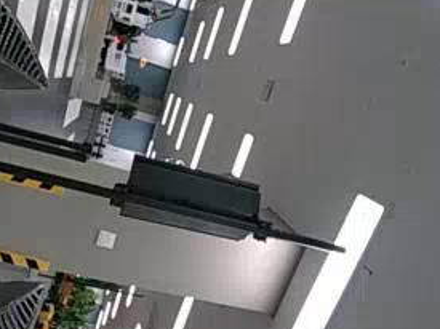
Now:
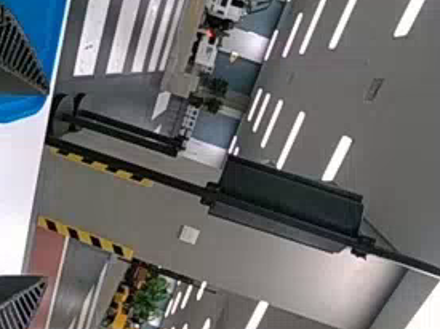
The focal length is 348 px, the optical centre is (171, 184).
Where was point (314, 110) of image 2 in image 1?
[219, 112]
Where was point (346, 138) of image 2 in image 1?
[248, 135]
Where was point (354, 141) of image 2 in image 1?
[255, 138]
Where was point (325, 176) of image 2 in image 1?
[234, 172]
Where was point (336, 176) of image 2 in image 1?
[243, 171]
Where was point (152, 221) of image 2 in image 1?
[66, 229]
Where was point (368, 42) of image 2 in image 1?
[260, 48]
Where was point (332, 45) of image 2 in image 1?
[231, 51]
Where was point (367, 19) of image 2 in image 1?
[258, 28]
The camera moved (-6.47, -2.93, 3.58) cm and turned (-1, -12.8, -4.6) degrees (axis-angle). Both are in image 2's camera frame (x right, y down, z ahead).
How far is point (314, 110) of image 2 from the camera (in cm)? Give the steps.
Same point in image 1: (219, 112)
Lens distortion: small
Without the rotation = (219, 112) rotated by (1, 12.8, 4.6) degrees = (309, 109)
Disparity in x = 309 - 314 = -5 px, too small to triangulate
Depth ≈ 560.8 cm
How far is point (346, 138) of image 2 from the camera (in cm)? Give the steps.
Same point in image 1: (248, 135)
Lens distortion: small
Without the rotation = (248, 135) rotated by (1, 12.8, 4.6) degrees = (340, 135)
Disparity in x = 340 - 346 = -6 px, too small to triangulate
Depth ≈ 406.7 cm
